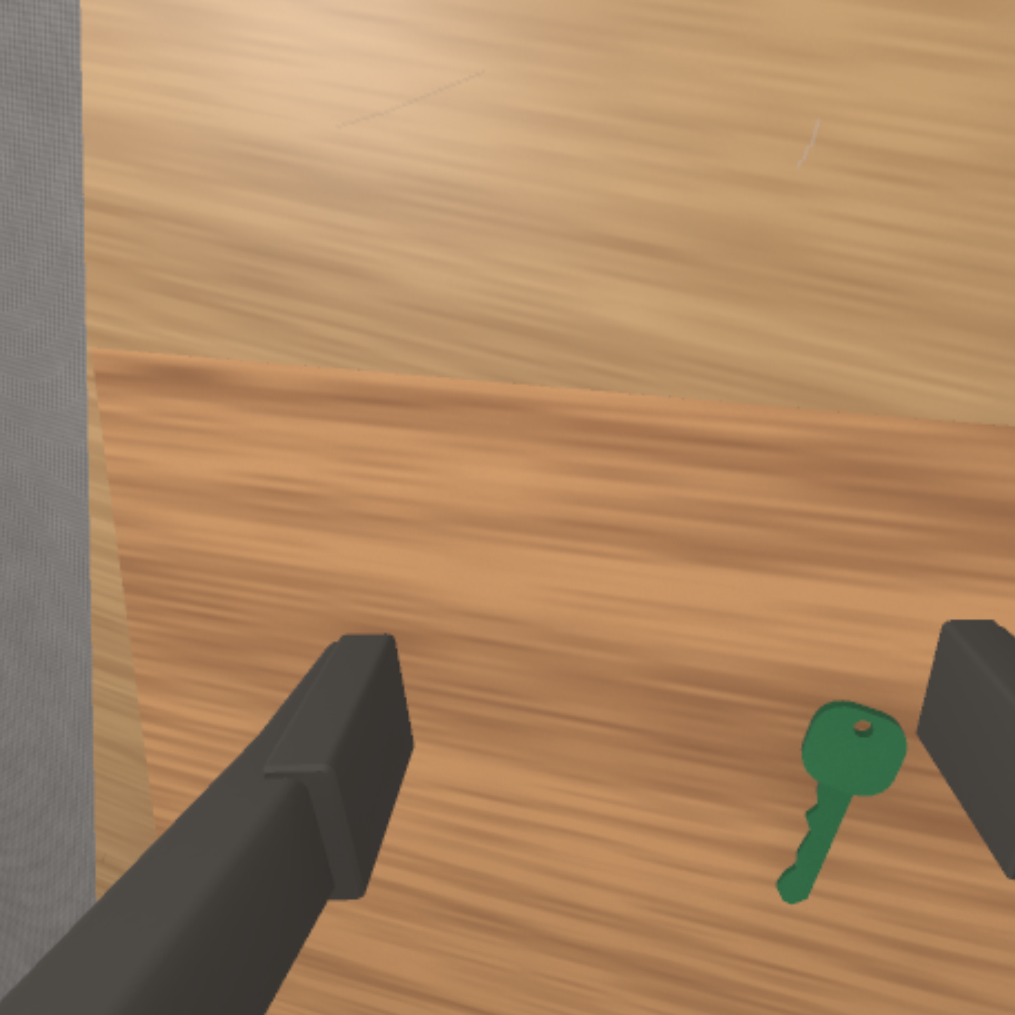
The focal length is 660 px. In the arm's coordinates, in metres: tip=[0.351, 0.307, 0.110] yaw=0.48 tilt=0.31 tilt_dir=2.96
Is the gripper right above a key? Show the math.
Key: pixel (840, 778)
Going straight down, the gripper lands at: (700, 580)
Error right in the picture ≈ 0.031 m
Error up in the picture ≈ -0.043 m
Picture right, in the arm's axes = (cos(yaw), sin(yaw)) = (cos(0.48), sin(0.48)) = (0.887, 0.462)
Picture up, in the arm's axes = (-sin(yaw), cos(yaw)) = (-0.462, 0.887)
Move = error right × picture right + error up × picture up = 0.031 × (0.887, 0.462) + (-0.043) × (-0.462, 0.887) = (0.047, -0.024) m
Target = tip + move = (0.351, 0.307) + (0.047, -0.024) = (0.398, 0.283) m
Distance to move = √(0.047² + (-0.024)²) = 0.053 m
Lined up (within 0.02 m)? 0.053 ≥ 0.02, so no
